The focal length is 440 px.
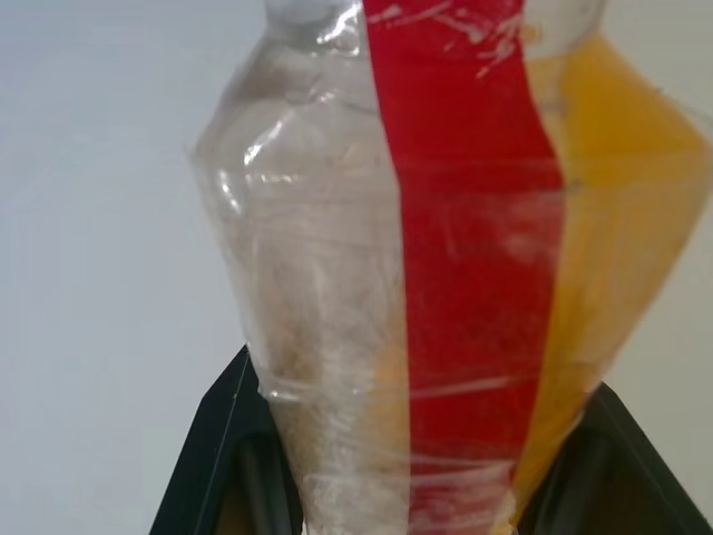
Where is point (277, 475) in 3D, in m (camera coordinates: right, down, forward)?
(-0.011, 0.030, 0.065)

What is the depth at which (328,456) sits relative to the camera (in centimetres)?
6.2

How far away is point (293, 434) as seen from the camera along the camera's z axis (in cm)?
6.2

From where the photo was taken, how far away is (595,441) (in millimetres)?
66

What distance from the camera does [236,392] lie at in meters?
0.070

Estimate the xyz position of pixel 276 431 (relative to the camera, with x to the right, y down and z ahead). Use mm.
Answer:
(-11, 24, 64)

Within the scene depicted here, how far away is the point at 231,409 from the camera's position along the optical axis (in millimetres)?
68

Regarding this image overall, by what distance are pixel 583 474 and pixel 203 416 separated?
2.33 inches

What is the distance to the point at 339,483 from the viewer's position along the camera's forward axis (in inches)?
2.53

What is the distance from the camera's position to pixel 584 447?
0.216ft

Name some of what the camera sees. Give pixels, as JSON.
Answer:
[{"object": "red label strip", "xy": [468, 280]}]

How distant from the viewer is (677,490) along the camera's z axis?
62mm
